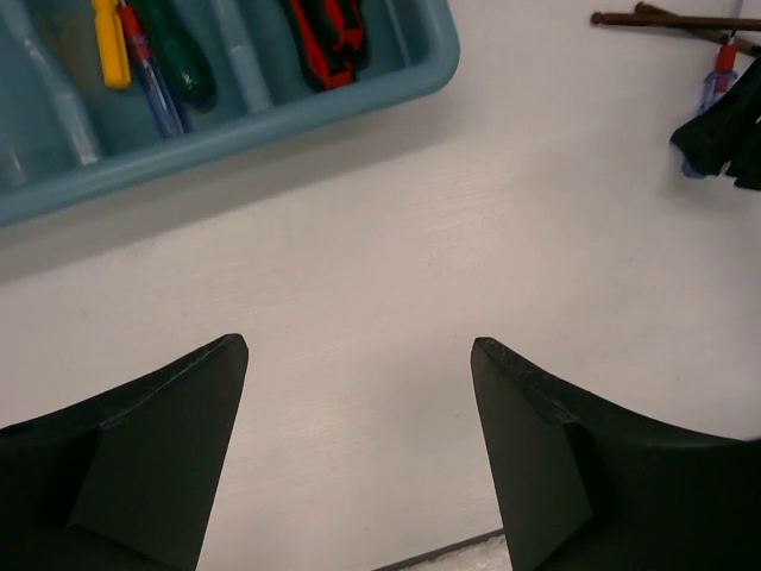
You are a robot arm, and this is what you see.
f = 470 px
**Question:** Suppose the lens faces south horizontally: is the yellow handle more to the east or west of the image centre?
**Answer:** east

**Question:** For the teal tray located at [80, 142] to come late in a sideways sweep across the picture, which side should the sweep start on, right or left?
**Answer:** right

